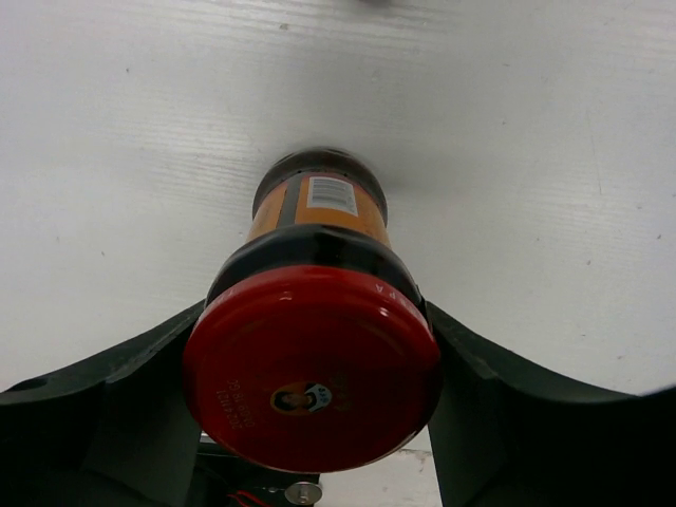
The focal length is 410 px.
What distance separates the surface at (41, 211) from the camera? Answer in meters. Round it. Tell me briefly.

The z-distance from the camera to the surface at (41, 211) is 0.22 meters.

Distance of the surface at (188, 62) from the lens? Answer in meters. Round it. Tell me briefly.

The surface at (188, 62) appears at a camera distance of 0.19 meters.

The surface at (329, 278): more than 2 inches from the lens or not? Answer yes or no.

yes

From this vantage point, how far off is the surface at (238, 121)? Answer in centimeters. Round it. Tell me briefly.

Relative to the camera, the surface at (238, 121) sits at a depth of 20 centimeters.

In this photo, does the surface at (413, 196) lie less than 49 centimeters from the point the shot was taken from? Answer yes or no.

yes

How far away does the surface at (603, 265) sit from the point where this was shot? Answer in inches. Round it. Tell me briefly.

The surface at (603, 265) is at a depth of 9 inches.

